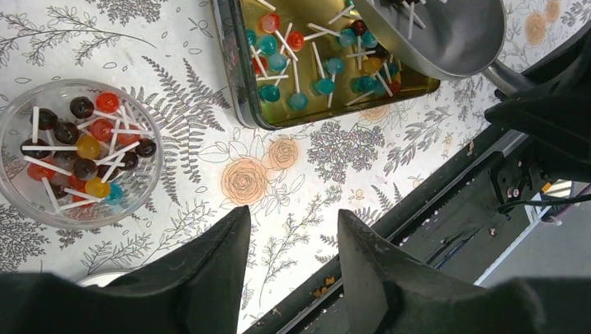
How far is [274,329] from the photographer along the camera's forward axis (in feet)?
1.093

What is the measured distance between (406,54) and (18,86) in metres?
0.255

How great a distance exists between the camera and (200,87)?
27.2 centimetres

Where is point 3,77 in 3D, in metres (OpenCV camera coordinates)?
(-0.182, -0.056, 0.221)

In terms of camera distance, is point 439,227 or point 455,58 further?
point 439,227

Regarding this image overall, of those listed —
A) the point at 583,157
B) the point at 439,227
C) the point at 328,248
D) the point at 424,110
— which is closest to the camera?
the point at 583,157

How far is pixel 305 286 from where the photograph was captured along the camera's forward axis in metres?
0.341

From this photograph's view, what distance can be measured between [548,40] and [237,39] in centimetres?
42.7

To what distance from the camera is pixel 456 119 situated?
39.3 cm

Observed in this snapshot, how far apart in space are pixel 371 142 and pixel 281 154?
0.096 m

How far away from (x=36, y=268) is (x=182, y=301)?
242 millimetres

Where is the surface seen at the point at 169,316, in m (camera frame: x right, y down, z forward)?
(-0.019, 0.023, 0.054)

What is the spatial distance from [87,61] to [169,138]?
0.073 meters

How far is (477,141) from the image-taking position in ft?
1.378

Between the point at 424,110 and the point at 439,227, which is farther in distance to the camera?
the point at 439,227

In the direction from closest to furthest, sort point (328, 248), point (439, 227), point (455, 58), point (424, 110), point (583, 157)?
point (583, 157) → point (455, 58) → point (328, 248) → point (424, 110) → point (439, 227)

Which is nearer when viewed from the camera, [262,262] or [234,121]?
[234,121]

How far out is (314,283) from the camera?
0.349 metres

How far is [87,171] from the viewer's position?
223 millimetres

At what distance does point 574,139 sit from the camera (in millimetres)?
232

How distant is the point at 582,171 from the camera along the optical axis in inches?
16.02

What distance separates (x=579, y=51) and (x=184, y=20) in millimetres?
267

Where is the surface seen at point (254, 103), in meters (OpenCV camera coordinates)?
(-0.028, -0.043, 0.243)
